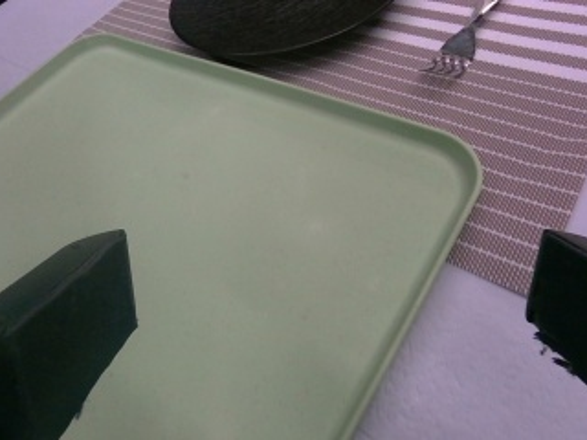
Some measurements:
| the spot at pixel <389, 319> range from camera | 18.7 centimeters |
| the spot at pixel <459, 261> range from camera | 19.7 centimeters |
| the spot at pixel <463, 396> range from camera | 16.7 centimeters |
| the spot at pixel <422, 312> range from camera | 18.9 centimeters |
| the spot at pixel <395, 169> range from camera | 23.2 centimeters |
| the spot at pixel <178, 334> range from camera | 20.4 centimeters |
